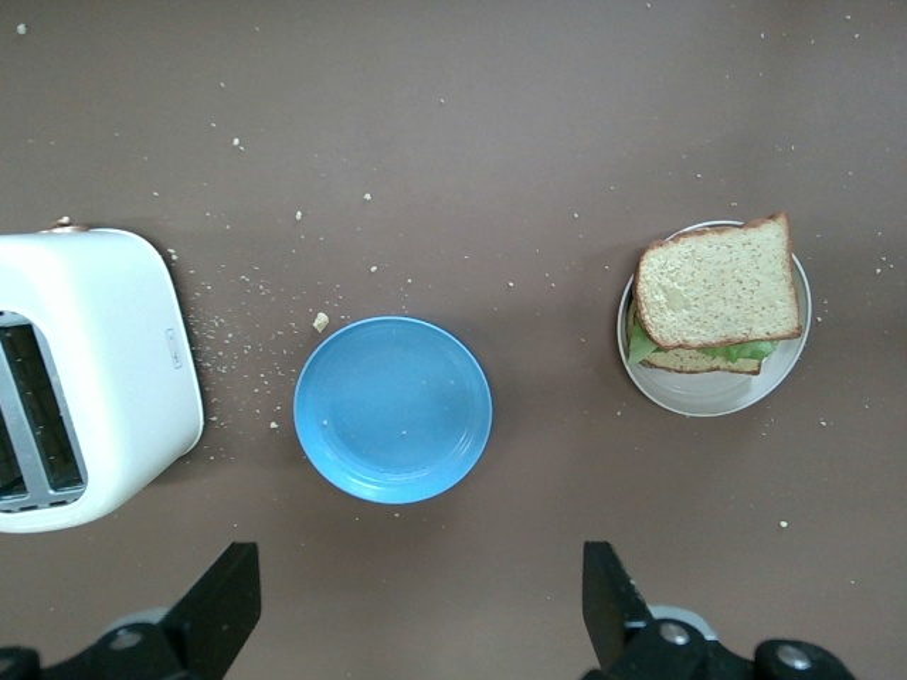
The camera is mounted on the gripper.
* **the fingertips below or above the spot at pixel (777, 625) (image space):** above
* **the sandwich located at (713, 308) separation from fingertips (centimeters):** 42.7
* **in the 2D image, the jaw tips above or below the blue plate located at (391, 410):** below
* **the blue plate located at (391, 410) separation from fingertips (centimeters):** 40.7
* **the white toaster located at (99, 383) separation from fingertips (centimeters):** 34.6
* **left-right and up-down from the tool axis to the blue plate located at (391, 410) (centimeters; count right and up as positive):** [-5.9, -3.9]
